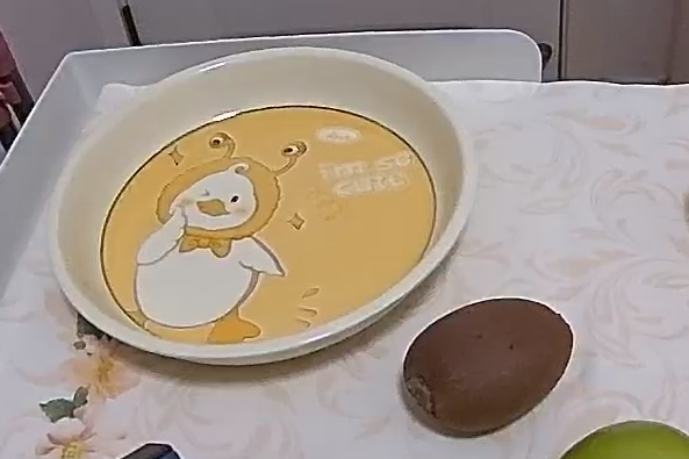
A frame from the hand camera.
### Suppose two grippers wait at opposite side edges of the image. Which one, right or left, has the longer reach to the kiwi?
left

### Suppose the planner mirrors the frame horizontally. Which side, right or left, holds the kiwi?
left

